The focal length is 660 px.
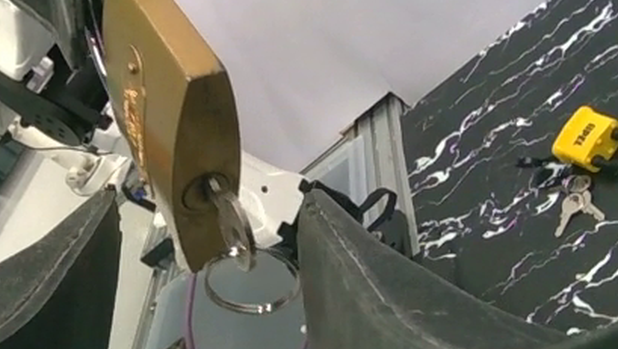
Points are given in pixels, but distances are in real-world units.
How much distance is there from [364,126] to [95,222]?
2.723 ft

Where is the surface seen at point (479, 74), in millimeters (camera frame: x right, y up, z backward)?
(197, 118, -795)

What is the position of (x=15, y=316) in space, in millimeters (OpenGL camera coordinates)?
(-35, -17, -75)

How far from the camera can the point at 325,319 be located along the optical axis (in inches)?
4.53

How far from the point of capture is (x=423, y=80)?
885 millimetres

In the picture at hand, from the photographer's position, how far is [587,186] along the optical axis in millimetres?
579

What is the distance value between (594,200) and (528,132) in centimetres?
12.5

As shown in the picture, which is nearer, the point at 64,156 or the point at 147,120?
the point at 147,120

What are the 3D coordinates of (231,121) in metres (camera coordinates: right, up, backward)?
(-0.017, 0.011, -0.141)

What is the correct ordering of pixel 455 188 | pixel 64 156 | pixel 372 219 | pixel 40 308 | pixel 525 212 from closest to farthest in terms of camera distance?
pixel 40 308 → pixel 525 212 → pixel 455 188 → pixel 372 219 → pixel 64 156

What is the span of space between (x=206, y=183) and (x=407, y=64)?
0.761 metres

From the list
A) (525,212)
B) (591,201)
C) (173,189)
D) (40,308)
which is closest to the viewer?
(40,308)

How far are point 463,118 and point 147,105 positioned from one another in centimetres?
65.3

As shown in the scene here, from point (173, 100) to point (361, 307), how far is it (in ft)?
0.228

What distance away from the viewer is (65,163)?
1.512 metres

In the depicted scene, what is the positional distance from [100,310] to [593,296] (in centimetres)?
46.9

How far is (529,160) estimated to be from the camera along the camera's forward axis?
0.630 meters

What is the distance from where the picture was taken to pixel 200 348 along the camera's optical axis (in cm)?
92.0

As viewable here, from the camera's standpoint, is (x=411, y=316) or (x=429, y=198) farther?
(x=429, y=198)

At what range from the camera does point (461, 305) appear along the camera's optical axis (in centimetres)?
8.8

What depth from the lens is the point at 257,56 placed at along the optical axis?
881 mm

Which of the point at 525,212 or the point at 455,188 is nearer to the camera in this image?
the point at 525,212

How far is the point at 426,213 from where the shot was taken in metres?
0.720
